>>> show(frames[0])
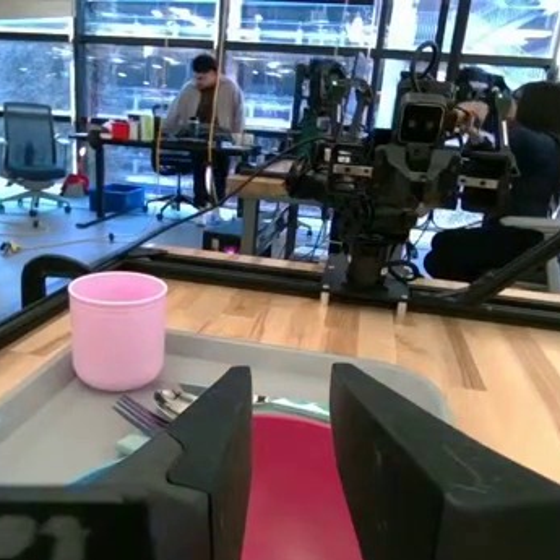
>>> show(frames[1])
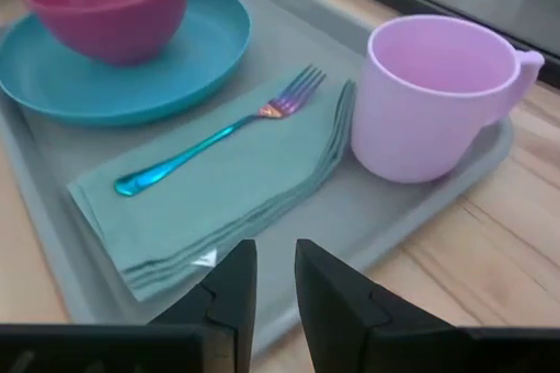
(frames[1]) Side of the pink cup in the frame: right.
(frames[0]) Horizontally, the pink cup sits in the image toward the left.
